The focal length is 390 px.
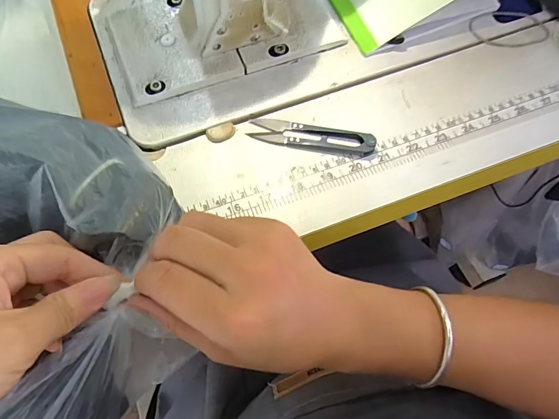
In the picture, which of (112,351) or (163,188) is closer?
(112,351)

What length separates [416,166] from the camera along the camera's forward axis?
30.9cm

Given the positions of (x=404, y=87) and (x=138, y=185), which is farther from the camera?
(x=404, y=87)

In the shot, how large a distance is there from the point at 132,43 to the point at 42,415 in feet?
0.94

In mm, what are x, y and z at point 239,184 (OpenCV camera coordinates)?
(-32, -20, 302)

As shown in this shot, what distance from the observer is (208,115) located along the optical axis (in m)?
0.33

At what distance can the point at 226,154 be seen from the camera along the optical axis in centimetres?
31.4

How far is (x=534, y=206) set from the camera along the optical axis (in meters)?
0.74

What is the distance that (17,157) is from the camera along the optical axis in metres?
0.21

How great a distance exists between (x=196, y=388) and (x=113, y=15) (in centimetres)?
35.2

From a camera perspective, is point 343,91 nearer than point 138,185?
No

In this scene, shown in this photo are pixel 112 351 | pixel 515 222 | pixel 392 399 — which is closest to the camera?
pixel 112 351

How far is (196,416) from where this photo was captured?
1.121ft

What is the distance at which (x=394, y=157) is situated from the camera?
1.033 ft

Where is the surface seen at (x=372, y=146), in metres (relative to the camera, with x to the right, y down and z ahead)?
(0.073, -0.050, 0.309)

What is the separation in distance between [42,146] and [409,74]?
0.971 ft

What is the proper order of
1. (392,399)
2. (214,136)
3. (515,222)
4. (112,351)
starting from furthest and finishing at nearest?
(515,222) → (214,136) → (392,399) → (112,351)

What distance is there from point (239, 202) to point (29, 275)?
0.15 m

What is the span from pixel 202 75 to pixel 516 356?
0.30m

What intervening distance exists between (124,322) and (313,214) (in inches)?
5.82

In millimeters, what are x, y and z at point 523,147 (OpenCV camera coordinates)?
(190, -49, 311)

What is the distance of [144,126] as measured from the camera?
320 mm

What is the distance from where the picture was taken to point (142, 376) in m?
0.25
